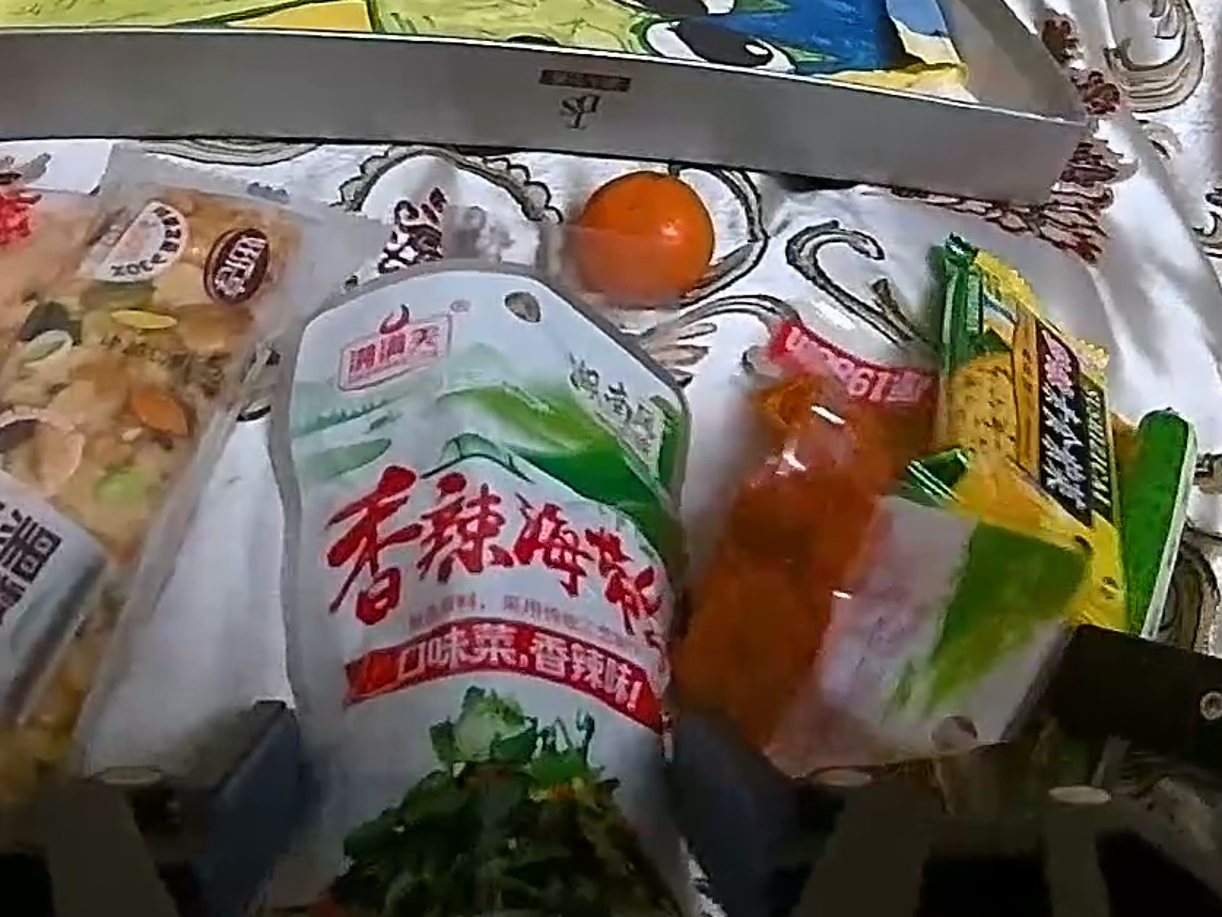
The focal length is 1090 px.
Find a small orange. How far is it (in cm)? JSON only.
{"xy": [644, 232], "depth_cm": 25.4}
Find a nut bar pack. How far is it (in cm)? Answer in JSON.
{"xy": [72, 462], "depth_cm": 14.8}
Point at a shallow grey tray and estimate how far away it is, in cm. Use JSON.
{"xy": [479, 113], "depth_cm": 27.6}
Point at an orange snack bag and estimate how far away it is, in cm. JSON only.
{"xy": [787, 536], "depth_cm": 17.0}
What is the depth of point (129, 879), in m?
0.08
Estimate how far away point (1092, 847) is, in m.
0.08
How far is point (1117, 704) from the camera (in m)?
0.15
